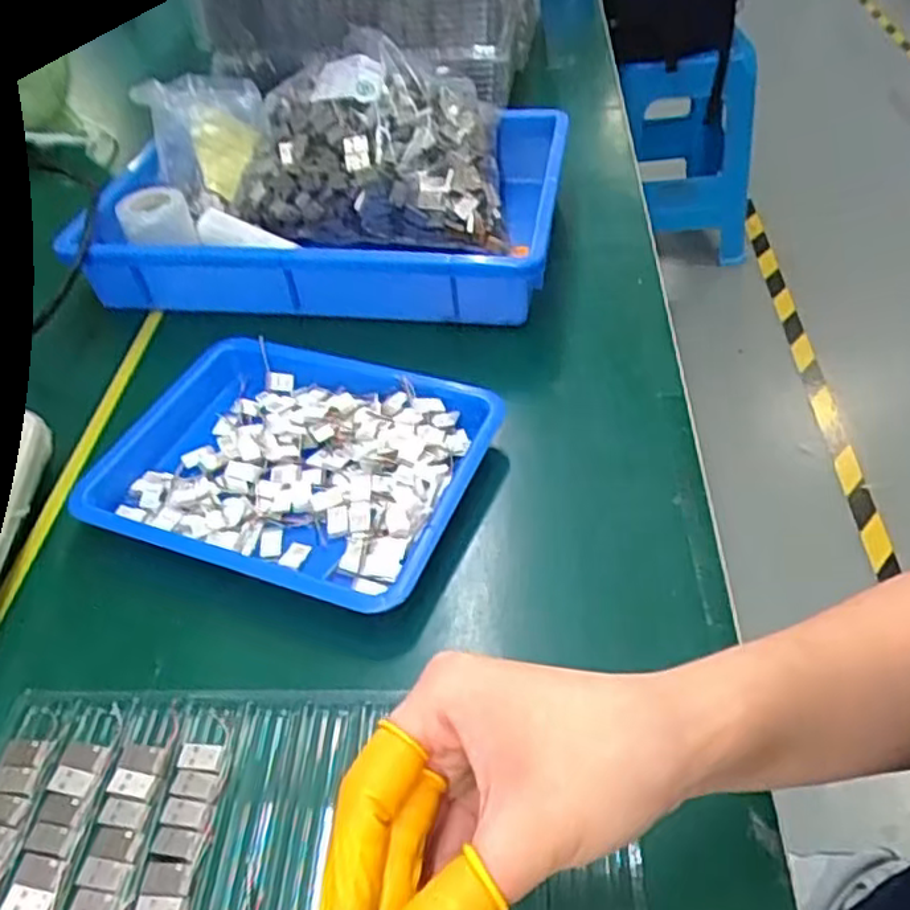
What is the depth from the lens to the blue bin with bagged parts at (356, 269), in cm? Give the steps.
Edges: (95, 215), (552, 215)
Physical size across the view ≈ 36.7 cm
Size in the image = 552 − 95 = 457 px
Focal length ≈ 810 px
Depth = focal length × physical size ÷ size in the image = 810 × 36.7 ÷ 457 = 65.0 cm
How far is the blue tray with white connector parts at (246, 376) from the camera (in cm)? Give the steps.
Edges: (70, 510), (502, 405)
Physical size across the view ≈ 26.8 cm
Size in the image = √((502 − 70)² + (510 − 405)²) = 445 px
Depth = focal length × physical size ÷ size in the image = 810 × 26.8 ÷ 445 = 48.8 cm
